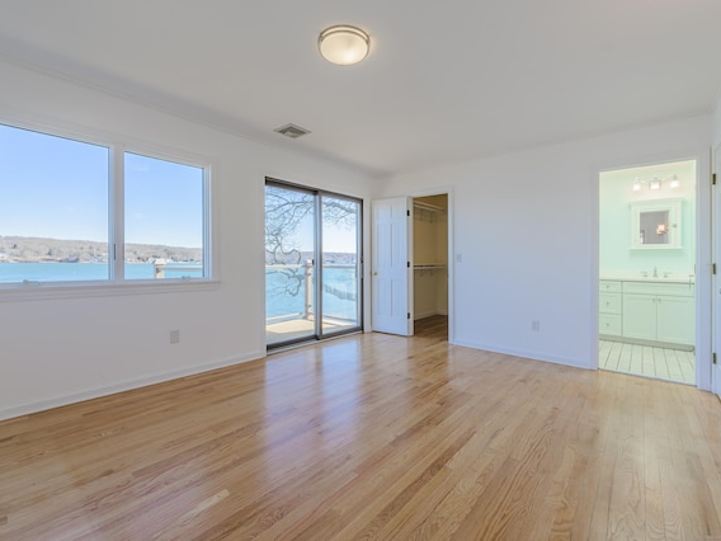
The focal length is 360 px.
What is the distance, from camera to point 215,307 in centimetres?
360

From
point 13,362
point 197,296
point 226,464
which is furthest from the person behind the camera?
point 197,296

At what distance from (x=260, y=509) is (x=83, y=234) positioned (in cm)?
253

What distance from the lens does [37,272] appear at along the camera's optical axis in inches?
99.3

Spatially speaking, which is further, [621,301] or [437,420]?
[621,301]

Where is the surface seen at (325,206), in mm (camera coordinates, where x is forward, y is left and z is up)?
(4953, 498, 899)

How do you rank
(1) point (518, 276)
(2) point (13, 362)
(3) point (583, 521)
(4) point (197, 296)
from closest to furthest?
(3) point (583, 521) → (2) point (13, 362) → (4) point (197, 296) → (1) point (518, 276)

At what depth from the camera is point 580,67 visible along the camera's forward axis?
2.55 meters

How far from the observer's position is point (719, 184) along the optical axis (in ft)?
9.90

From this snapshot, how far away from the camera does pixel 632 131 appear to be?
366 cm

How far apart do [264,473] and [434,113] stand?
3097 mm

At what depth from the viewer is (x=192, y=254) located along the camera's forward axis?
3.50 meters

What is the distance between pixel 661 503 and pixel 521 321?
271 centimetres

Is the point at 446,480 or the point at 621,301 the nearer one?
the point at 446,480

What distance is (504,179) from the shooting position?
443cm

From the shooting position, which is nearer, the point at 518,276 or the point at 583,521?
the point at 583,521

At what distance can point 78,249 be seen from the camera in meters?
2.72

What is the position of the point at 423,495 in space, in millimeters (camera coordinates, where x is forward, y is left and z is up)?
(1704, -295, -1070)

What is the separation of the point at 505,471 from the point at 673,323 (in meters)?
4.02

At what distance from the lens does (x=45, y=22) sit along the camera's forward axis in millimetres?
1979

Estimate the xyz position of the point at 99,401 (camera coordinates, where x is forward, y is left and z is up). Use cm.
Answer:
(268, 204, -103)

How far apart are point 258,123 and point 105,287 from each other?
6.71ft

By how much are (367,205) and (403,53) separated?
3277 millimetres
